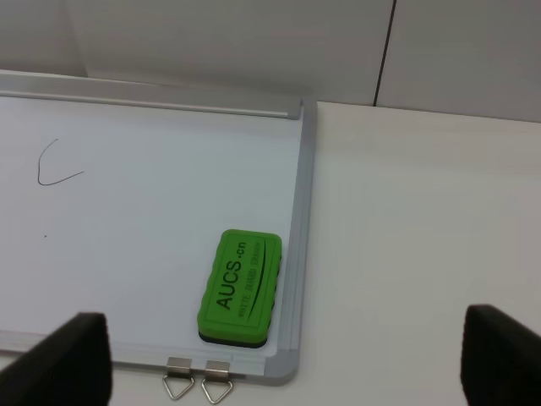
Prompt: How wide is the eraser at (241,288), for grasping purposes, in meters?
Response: Best guess: 0.058 meters.

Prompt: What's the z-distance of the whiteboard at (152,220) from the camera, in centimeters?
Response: I'd estimate 51.9 centimeters.

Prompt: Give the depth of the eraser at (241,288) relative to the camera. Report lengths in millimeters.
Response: 435 millimeters or so.

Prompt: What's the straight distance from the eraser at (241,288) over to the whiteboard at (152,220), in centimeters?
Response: About 13.9 centimeters.

